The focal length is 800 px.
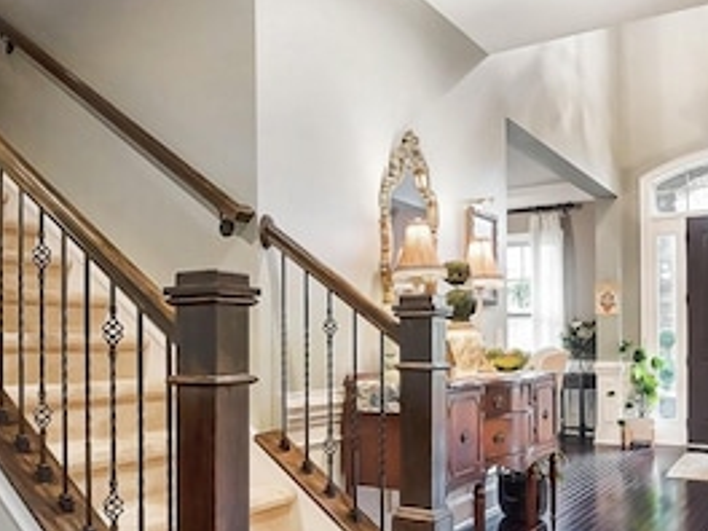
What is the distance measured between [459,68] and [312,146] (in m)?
1.77

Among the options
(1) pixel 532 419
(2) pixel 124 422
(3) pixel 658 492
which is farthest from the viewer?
(3) pixel 658 492

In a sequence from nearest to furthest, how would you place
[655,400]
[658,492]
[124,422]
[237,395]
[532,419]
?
[237,395] < [124,422] < [532,419] < [658,492] < [655,400]

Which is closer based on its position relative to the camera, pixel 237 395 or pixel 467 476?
pixel 237 395

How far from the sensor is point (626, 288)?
8853mm

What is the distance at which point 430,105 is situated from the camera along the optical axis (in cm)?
467

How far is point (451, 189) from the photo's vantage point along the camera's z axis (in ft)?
16.2

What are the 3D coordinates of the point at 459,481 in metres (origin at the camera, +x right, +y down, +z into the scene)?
(0.42, 0.89, 3.28)

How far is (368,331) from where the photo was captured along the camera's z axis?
397 centimetres

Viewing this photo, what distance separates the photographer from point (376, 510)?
3632 mm

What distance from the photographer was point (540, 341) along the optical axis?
954cm

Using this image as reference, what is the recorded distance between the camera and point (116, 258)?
1.99 m

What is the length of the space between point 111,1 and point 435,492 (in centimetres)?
266

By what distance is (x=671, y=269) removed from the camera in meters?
8.71

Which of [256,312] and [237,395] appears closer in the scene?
[237,395]

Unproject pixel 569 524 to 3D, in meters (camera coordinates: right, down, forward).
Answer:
(1.27, 1.57, 4.92)

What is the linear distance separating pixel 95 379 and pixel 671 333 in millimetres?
6933

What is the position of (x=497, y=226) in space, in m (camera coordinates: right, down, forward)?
(0.90, -0.23, 5.47)

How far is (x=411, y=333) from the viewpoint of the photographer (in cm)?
275

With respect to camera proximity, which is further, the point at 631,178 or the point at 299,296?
the point at 631,178

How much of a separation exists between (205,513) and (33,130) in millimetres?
2908

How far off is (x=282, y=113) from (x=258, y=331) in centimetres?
90

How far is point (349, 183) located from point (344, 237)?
258 mm
